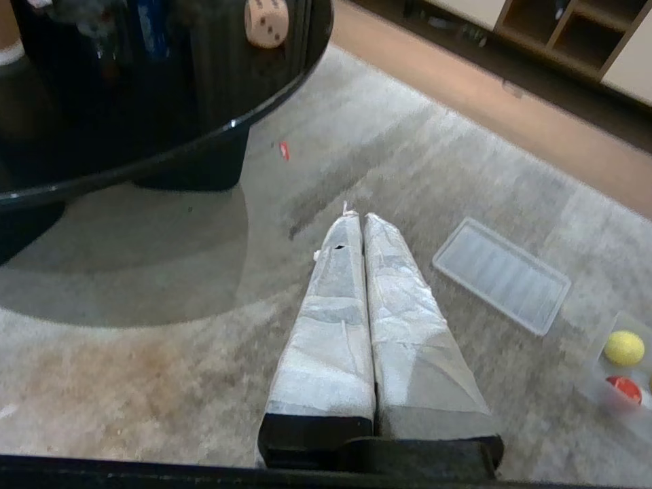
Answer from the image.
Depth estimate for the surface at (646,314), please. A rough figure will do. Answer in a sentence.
The surface at (646,314) is at a depth of 954 mm.
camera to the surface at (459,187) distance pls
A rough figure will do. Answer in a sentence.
From the viewpoint of this photo, the surface at (459,187) is 1122 mm away.
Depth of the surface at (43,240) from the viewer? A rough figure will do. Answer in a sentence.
The surface at (43,240) is at a depth of 854 mm.
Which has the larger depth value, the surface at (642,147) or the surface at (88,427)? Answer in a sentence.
Comparing the surface at (642,147) with the surface at (88,427), the object at greater depth is the surface at (642,147).
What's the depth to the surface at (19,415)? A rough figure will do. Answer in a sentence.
The camera is separated from the surface at (19,415) by 659 mm.
